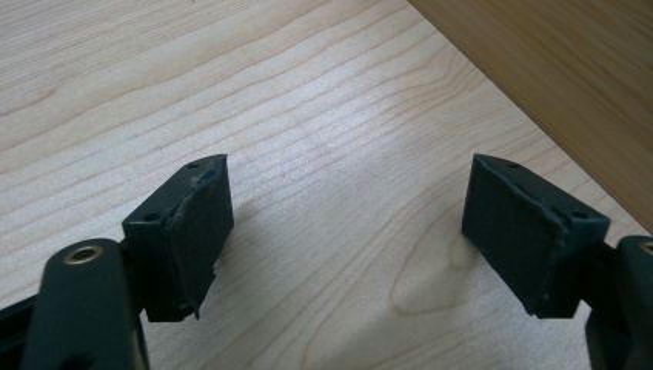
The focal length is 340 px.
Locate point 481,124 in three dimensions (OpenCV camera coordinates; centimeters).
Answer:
(5.5, -2.2, 11.9)

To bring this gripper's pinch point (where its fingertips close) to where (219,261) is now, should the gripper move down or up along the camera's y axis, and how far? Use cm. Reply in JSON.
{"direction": "down", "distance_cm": 2.0}

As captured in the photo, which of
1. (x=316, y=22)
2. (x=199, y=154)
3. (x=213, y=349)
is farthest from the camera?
(x=316, y=22)

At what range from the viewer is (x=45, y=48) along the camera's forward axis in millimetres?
131

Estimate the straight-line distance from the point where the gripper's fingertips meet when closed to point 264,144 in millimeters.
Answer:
35

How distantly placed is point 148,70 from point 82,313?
0.105 meters

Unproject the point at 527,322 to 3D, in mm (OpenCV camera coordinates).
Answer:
(55, 38, 91)

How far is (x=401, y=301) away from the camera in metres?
0.093

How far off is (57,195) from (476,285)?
13.1cm

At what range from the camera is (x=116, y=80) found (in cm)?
12.5

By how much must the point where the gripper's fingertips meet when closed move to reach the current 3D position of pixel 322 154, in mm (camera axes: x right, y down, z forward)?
(-11, -12, 1)

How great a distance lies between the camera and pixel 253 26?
0.453 ft

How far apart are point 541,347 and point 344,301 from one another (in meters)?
0.054

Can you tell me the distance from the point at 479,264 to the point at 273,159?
72 mm

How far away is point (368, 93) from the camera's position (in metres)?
0.124

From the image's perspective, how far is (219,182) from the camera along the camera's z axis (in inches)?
3.34

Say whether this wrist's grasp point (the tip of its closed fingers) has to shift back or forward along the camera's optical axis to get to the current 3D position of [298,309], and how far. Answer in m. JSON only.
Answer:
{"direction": "back", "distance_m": 0.019}

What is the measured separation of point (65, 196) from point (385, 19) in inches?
5.34

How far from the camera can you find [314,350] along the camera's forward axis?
8.8cm

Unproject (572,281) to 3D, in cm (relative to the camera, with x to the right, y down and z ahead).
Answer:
(5.0, 2.0, 6.8)

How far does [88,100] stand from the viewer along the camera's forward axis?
0.121 m

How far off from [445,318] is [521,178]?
0.042 meters

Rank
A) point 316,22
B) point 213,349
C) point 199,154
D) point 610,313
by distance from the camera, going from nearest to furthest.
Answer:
point 610,313
point 213,349
point 199,154
point 316,22

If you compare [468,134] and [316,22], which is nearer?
[468,134]

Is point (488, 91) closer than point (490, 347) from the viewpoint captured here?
No

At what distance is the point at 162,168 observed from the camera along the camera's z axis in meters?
0.110
